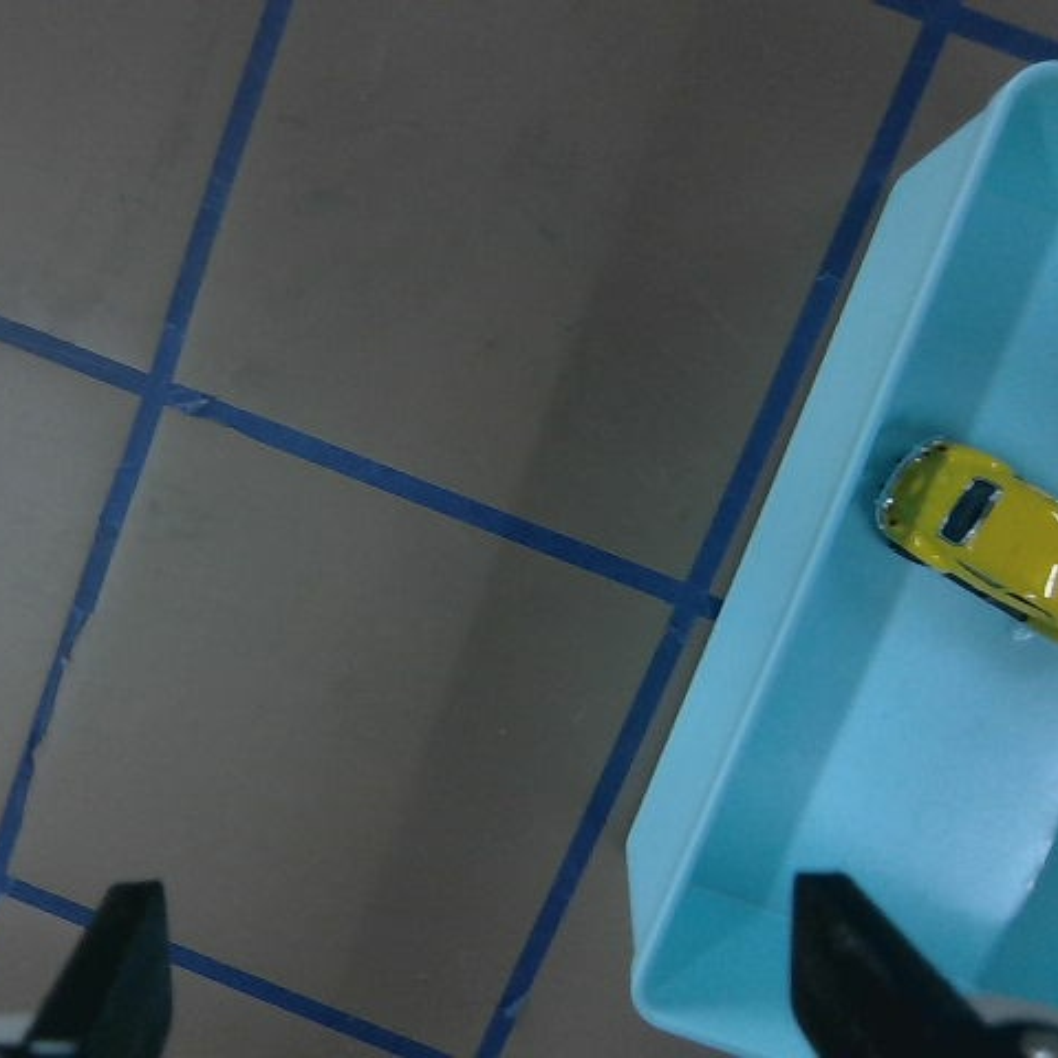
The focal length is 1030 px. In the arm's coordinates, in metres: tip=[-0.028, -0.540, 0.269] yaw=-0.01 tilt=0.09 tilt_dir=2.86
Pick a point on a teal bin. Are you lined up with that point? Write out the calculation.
Teal bin: at (873, 728)
Where the gripper would land: (484, 609)
Offset right in the picture ≈ 0.158 m
Offset up in the picture ≈ -0.050 m
Picture right, in the arm's axes = (cos(yaw), sin(yaw)) = (cos(-0.01), sin(-0.01)) = (1.000, -0.010)
Picture up, in the arm's axes = (-sin(yaw), cos(yaw)) = (0.010, 1.000)
Move = offset right × picture right + offset up × picture up = 0.158 × (1.000, -0.010) + (-0.050) × (0.010, 1.000) = (0.158, -0.052) m
Goal = tip + move = (-0.028, -0.540) + (0.158, -0.052) = (0.130, -0.592) m
Length of the move = √(0.158² + (-0.052)²) = 0.166 m
Lined up (within 0.02 m)? 0.166 ≥ 0.02, so no
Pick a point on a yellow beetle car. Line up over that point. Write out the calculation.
Yellow beetle car: at (957, 512)
Where the gripper would land: (484, 609)
Offset right in the picture ≈ 0.173 m
Offset up in the picture ≈ 0.041 m
Picture right, in the arm's axes = (cos(yaw), sin(yaw)) = (cos(-0.01), sin(-0.01)) = (1.000, -0.010)
Picture up, in the arm's axes = (-sin(yaw), cos(yaw)) = (0.010, 1.000)
Move = offset right × picture right + offset up × picture up = 0.173 × (1.000, -0.010) + 0.041 × (0.010, 1.000) = (0.173, 0.039) m
Goal = tip + move = (-0.028, -0.540) + (0.173, 0.039) = (0.145, -0.501) m
Length of the move = √(0.173² + 0.039²) = 0.177 m
Lined up before moving (within 0.02 m)? 0.177 ≥ 0.02, so no
